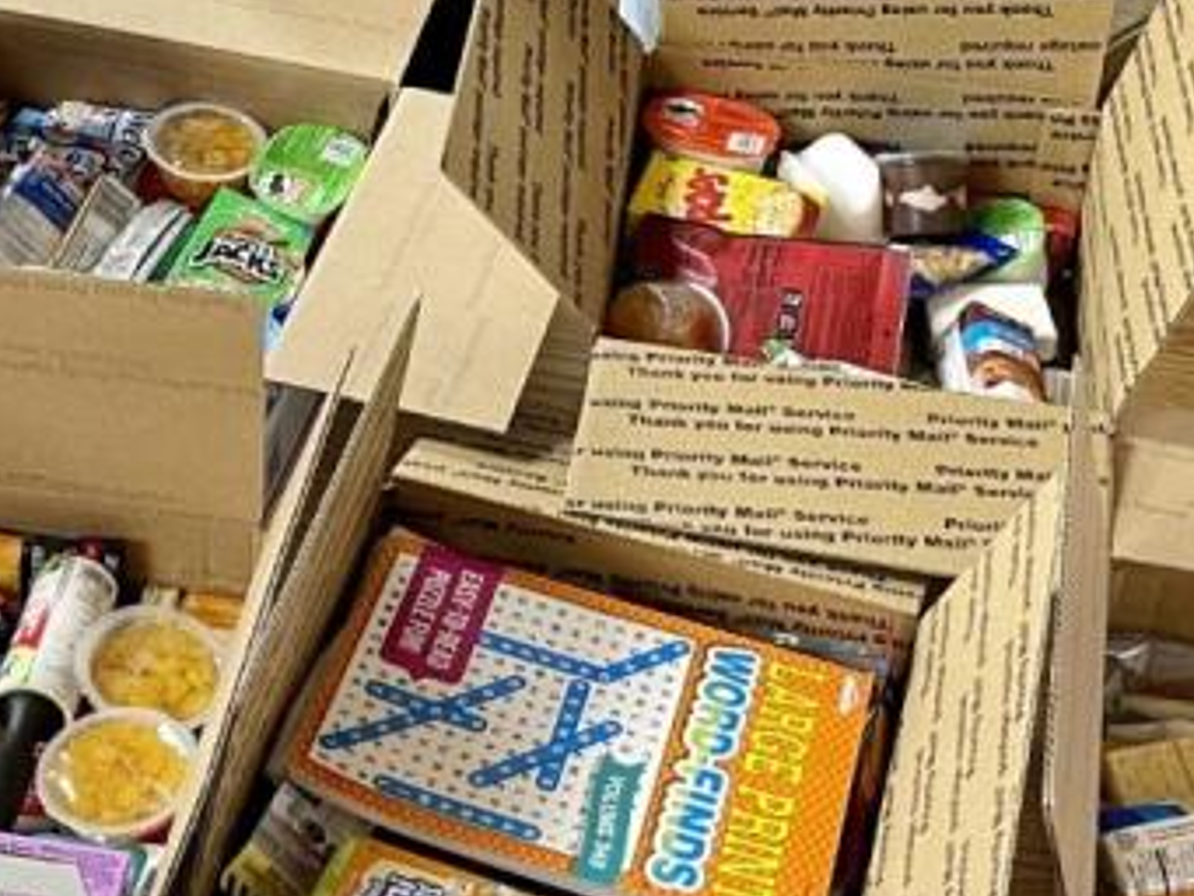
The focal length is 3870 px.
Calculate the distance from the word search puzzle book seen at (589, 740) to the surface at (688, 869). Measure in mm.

Approximately 76 millimetres

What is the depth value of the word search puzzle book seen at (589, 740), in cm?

Approximately 161.2 centimetres

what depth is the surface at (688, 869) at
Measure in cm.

Approximately 156.0 centimetres

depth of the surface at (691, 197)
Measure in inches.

Approximately 73.6 inches

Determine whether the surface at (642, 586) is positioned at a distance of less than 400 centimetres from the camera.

Yep

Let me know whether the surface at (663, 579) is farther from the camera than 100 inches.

Nope

